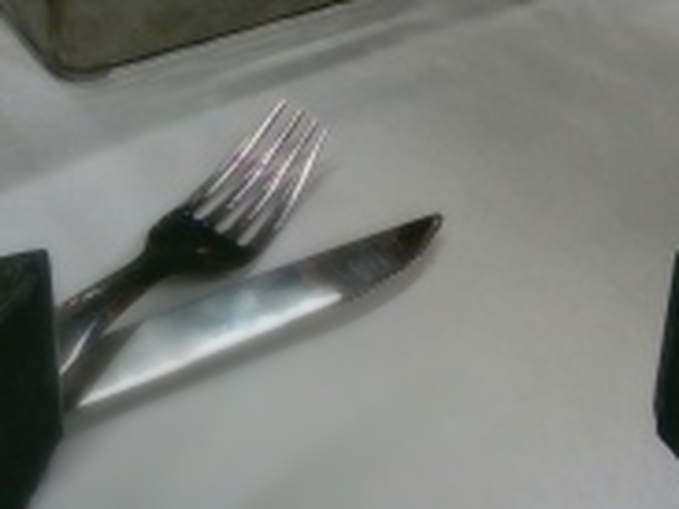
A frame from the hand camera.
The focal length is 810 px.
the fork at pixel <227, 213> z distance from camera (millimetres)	199
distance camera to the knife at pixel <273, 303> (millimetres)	183
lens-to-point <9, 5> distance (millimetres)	224
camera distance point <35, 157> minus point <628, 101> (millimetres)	-88
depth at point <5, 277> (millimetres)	85
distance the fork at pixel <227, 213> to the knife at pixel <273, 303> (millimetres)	29
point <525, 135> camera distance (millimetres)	256
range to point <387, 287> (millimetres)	199
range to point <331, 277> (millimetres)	191
